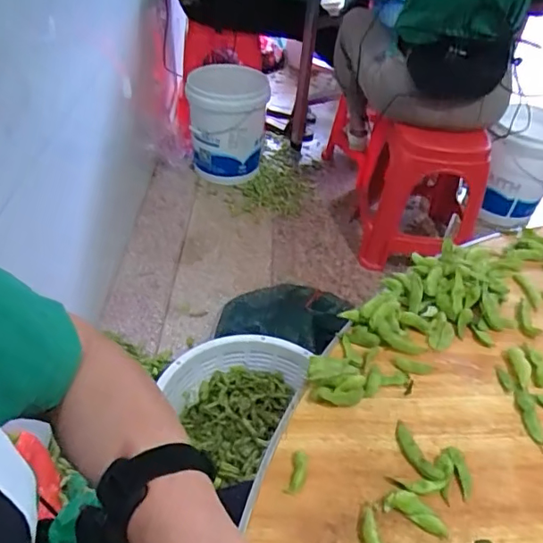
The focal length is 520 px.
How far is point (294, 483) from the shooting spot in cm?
39.6

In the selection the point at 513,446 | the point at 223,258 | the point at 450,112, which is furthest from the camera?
the point at 223,258

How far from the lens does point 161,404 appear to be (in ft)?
1.225

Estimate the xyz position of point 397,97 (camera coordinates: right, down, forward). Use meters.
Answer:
(0.350, -0.481, 1.439)

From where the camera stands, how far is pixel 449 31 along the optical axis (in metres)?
1.275

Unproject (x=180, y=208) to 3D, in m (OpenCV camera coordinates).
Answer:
(-0.324, -0.225, 1.858)

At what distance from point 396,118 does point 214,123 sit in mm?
615

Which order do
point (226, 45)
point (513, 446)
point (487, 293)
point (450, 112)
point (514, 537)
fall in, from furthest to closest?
point (226, 45) > point (450, 112) > point (487, 293) > point (513, 446) > point (514, 537)

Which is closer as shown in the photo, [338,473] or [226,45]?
[338,473]

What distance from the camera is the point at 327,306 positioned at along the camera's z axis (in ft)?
5.021

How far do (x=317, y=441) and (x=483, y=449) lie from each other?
139 millimetres

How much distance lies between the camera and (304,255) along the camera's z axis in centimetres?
176.3

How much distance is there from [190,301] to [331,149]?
878 mm

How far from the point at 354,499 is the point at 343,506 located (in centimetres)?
1.0

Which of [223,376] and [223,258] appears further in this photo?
[223,258]

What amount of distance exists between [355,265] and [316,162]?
0.618 metres

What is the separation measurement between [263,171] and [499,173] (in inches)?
34.67

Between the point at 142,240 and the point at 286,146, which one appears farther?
the point at 286,146

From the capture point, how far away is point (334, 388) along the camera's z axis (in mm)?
452

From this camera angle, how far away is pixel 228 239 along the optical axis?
1.779m

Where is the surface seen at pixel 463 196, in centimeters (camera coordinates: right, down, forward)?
(78.8, -30.9, 212.6)

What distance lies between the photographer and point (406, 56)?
1371 millimetres

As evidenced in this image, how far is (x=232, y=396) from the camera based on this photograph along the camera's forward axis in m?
1.124
